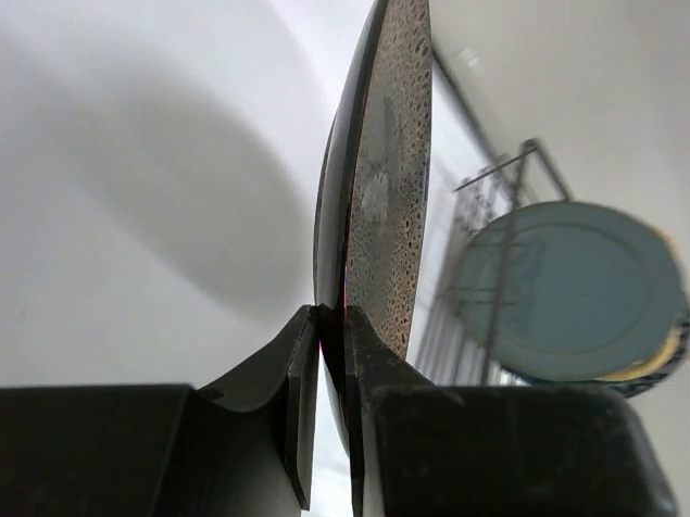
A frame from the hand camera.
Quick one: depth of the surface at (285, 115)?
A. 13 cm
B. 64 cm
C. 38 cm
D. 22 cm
C. 38 cm
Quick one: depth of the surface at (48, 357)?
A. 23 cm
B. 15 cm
A. 23 cm
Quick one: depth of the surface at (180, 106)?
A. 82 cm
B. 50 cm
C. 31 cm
C. 31 cm
